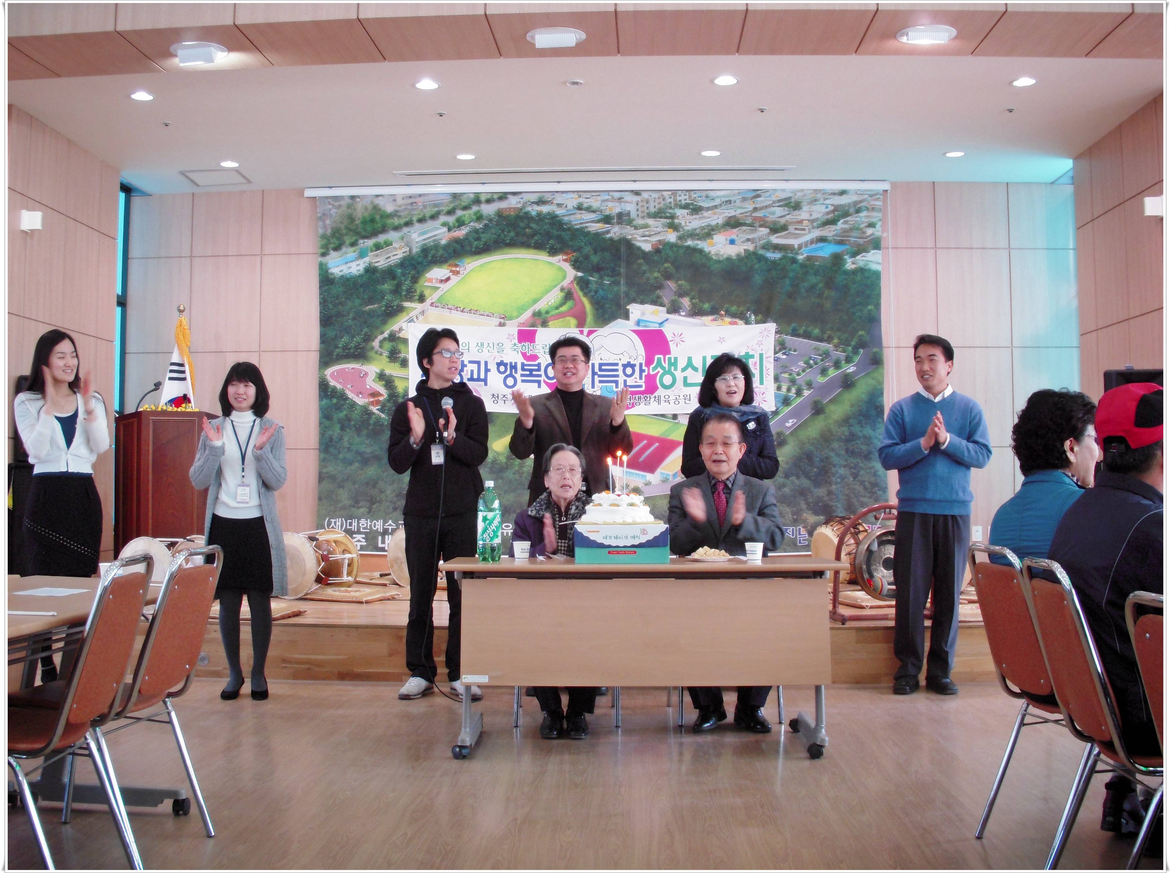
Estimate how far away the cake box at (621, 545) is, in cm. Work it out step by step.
Endpoints: (574, 543), (669, 542)
Physical span ≈ 36.3 cm
Span in the image = √((669 - 574)² + (543 - 542)²) = 95 px
Focal length ≈ 1280 px
Depth = focal length × physical span / span in the image = 1280 × 36.3 / 95 = 489.1 cm
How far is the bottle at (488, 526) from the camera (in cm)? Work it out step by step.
Endpoints: (489, 480), (489, 562)
Physical span ≈ 31.0 cm
Span in the image = 562 - 480 = 82 px
Depth = focal length × physical span / span in the image = 1280 × 31.0 / 82 = 483.9 cm
